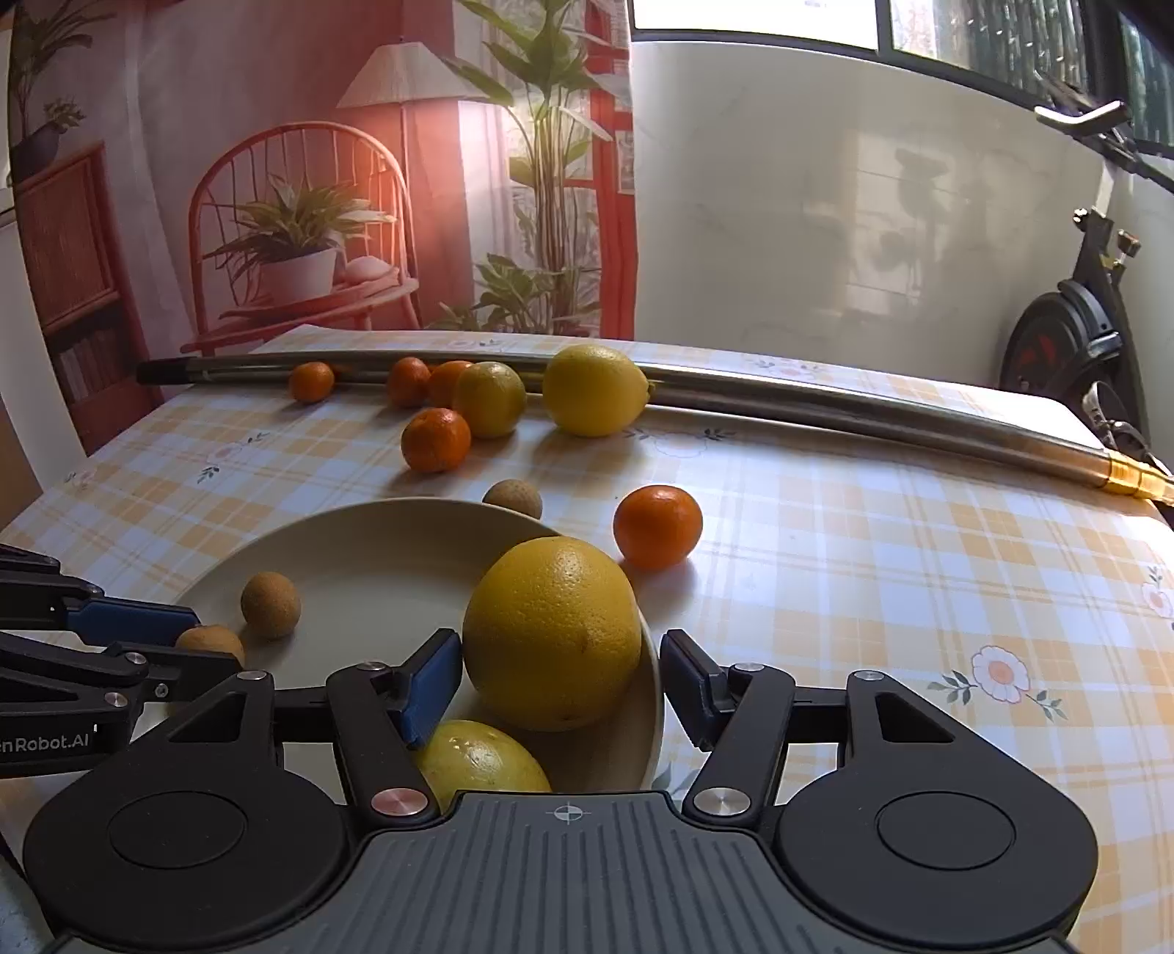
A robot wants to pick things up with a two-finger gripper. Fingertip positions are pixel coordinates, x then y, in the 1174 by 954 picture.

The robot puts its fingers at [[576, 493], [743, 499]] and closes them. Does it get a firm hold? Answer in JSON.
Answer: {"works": false, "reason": "misses"}

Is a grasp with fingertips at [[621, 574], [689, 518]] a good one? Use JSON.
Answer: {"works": true}

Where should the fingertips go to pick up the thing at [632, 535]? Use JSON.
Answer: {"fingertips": [[564, 540], [749, 544]]}

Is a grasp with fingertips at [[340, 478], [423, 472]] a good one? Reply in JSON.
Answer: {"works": false, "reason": "finger_hits_object"}

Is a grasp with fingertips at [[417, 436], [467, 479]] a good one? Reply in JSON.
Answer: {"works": true}

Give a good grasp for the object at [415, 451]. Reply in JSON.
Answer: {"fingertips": [[387, 451], [489, 467]]}

